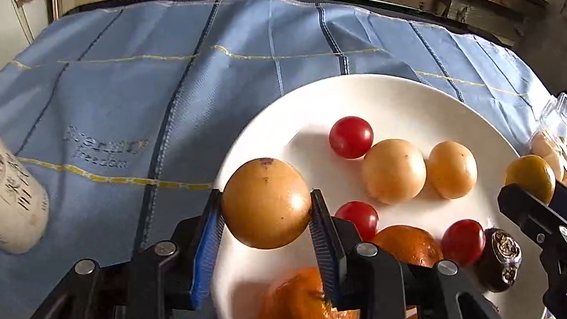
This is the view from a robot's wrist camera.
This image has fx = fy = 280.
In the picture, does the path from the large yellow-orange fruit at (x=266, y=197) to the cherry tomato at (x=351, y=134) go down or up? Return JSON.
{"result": "up"}
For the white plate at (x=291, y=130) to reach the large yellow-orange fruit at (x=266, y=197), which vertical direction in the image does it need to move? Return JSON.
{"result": "down"}
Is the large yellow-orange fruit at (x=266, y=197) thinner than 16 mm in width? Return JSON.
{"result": false}
